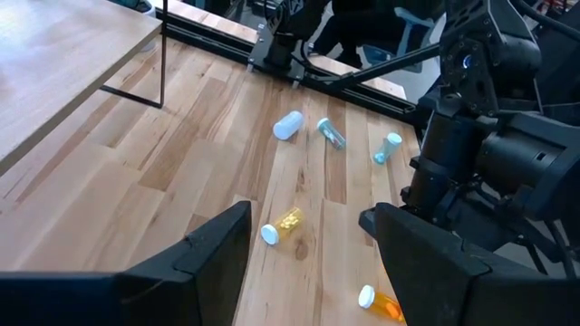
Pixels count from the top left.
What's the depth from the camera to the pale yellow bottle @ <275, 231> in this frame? About 38.0 cm.
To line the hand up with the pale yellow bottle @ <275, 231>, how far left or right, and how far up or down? 3.3 cm to the left, 15.5 cm down.
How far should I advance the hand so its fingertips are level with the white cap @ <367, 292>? About 19.5 cm.
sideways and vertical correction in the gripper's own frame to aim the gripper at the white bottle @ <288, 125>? 1.7 cm to the left, 5.5 cm down.
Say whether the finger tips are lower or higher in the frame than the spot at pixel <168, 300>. Higher.
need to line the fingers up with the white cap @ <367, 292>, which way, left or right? Right.
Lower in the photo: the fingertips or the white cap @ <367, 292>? The white cap @ <367, 292>.
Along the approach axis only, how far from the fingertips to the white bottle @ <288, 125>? About 41.6 cm.
